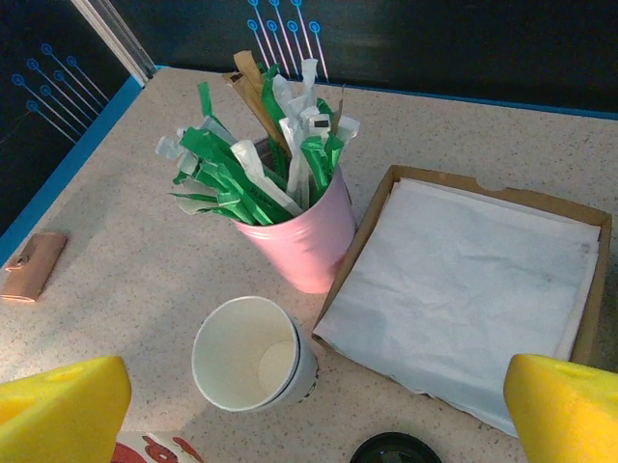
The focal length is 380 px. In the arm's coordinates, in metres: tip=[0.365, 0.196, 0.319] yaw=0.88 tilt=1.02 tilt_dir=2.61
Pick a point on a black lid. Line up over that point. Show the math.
Black lid: at (389, 448)
Spot straight below the gripper: (396, 437)
Error right in the image ~ -0.006 m
Error up in the image ~ -0.008 m
Image right, in the arm's axes = (cos(yaw), sin(yaw)) = (cos(0.88), sin(0.88)) = (0.637, 0.771)
Image up, in the arm's axes = (-sin(yaw), cos(yaw)) = (-0.771, 0.637)
Move = error right * image right + error up * image up = -0.006 * (0.637, 0.771) + (-0.008) * (-0.771, 0.637) = (0.002, -0.010) m
New position = tip + move = (0.365, 0.196) + (0.002, -0.010) = (0.367, 0.186) m
Length of the move = sqrt(0.002**2 + (-0.010)**2) = 0.010 m
Lined up before the move (within 0.02 m)? 0.010 < 0.02, so yes
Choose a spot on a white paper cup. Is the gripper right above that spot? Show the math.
White paper cup: at (254, 362)
Spot straight below the gripper: (396, 437)
Error right in the image ~ -0.133 m
Error up in the image ~ 0.070 m
Image right, in the arm's axes = (cos(yaw), sin(yaw)) = (cos(0.88), sin(0.88)) = (0.637, 0.771)
Image up, in the arm's axes = (-sin(yaw), cos(yaw)) = (-0.771, 0.637)
Move = error right * image right + error up * image up = -0.133 * (0.637, 0.771) + 0.070 * (-0.771, 0.637) = (-0.139, -0.058) m
New position = tip + move = (0.365, 0.196) + (-0.139, -0.058) = (0.226, 0.138) m
Length of the move = sqrt((-0.139)**2 + (-0.058)**2) = 0.151 m
Lined up (within 0.02 m)? 0.151 >= 0.02, so no
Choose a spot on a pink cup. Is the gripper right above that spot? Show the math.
Pink cup: at (305, 246)
Spot straight below the gripper: (396, 437)
Error right in the image ~ -0.056 m
Error up in the image ~ 0.148 m
Image right, in the arm's axes = (cos(yaw), sin(yaw)) = (cos(0.88), sin(0.88)) = (0.637, 0.771)
Image up, in the arm's axes = (-sin(yaw), cos(yaw)) = (-0.771, 0.637)
Move = error right * image right + error up * image up = -0.056 * (0.637, 0.771) + 0.148 * (-0.771, 0.637) = (-0.150, 0.051) m
New position = tip + move = (0.365, 0.196) + (-0.150, 0.051) = (0.215, 0.247) m
Length of the move = sqrt((-0.150)**2 + 0.051**2) = 0.158 m
Lined up (within 0.02 m)? 0.158 >= 0.02, so no
